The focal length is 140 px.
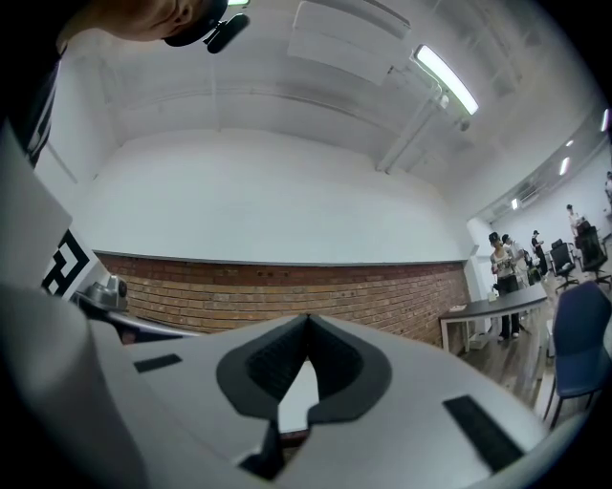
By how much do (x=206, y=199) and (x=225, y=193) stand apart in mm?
163

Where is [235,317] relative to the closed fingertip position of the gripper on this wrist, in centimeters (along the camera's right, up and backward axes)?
(-49.2, -44.5, -75.1)

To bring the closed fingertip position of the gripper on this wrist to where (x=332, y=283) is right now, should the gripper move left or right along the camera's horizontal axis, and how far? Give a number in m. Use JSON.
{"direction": "right", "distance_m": 0.194}

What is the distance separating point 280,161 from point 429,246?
201.8 centimetres

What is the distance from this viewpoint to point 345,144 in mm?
1837

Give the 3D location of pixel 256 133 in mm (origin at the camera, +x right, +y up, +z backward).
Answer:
(-673, 1428, -1523)

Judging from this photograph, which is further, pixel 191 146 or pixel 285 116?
pixel 285 116

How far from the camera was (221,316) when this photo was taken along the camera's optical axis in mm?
833

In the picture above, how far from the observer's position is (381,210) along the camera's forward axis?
1.477 metres

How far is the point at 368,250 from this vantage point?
47.10 inches

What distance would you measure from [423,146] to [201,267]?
3.295 meters

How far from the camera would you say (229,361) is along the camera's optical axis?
1.68 inches

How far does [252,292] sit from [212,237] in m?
0.482

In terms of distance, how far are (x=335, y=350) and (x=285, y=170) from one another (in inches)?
60.12

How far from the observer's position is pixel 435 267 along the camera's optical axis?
1587mm

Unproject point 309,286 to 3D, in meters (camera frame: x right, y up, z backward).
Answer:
(0.000, -0.321, -1.085)

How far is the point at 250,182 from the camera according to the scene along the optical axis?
1169 mm

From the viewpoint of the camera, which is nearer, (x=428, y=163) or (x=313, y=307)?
(x=313, y=307)

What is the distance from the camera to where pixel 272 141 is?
1509 millimetres

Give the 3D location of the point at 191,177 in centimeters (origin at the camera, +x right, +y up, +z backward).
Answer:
(-107.8, 61.8, -103.9)

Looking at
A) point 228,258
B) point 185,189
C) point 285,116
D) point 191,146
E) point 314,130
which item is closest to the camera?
point 228,258

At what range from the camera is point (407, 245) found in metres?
1.373

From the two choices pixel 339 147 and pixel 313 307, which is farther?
pixel 339 147

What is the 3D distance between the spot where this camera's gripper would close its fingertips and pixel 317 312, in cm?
101.9

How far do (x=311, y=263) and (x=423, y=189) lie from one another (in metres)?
2.582

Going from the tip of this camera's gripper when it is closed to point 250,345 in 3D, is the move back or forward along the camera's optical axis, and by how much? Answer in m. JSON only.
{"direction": "back", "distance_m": 0.049}

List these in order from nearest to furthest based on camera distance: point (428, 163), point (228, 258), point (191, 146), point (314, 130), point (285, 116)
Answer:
point (228, 258) < point (191, 146) < point (285, 116) < point (314, 130) < point (428, 163)
